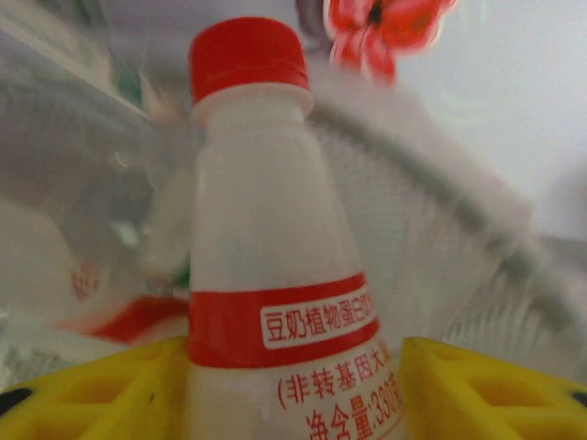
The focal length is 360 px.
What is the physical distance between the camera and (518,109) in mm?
238

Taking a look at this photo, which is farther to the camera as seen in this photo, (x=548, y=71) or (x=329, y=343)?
(x=548, y=71)

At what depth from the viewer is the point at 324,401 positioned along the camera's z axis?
0.07 m

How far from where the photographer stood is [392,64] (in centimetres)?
23.5

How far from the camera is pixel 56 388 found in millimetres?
68

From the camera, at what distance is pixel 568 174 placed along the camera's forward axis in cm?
27.2

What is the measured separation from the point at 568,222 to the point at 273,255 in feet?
1.14

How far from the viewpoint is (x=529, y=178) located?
0.938ft

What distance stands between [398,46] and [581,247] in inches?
10.86

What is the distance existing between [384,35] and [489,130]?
4.17 inches

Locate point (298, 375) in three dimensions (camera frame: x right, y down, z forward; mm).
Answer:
(1, 28, 65)

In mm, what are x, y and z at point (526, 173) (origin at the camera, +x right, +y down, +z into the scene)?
(185, -37, 283)

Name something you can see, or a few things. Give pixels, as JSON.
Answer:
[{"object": "translucent bin", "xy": [440, 229]}, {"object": "clear plastic bottle", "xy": [265, 275]}]

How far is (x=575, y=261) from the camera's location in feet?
1.19

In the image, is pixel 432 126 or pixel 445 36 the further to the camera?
pixel 432 126

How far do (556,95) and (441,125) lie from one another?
0.07 m

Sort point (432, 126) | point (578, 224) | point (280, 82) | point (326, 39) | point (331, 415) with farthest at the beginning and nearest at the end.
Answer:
point (578, 224)
point (432, 126)
point (326, 39)
point (280, 82)
point (331, 415)

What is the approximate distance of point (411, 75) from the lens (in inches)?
9.35
